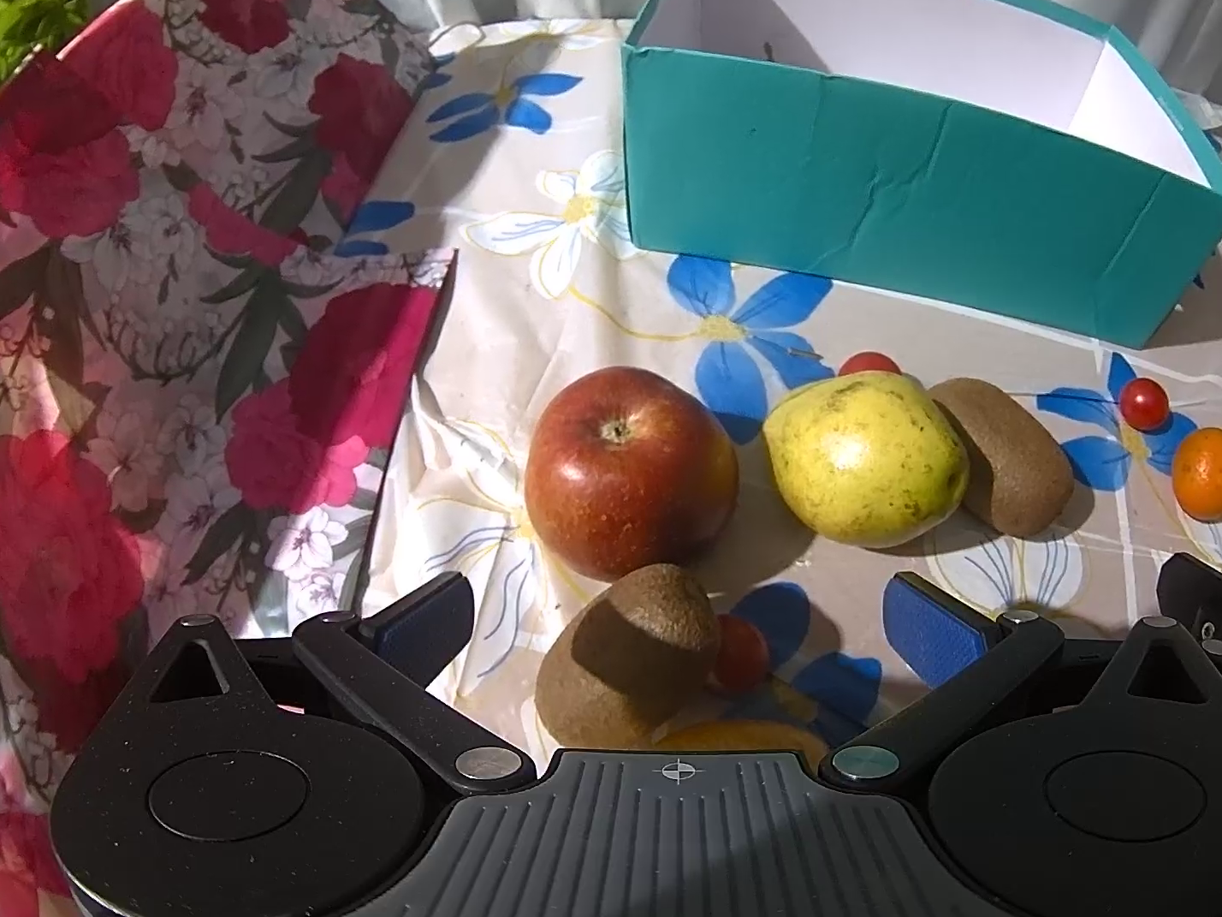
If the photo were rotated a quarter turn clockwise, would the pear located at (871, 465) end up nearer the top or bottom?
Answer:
bottom
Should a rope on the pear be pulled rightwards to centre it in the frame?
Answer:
no
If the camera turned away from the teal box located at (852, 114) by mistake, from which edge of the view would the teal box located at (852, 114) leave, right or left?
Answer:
right
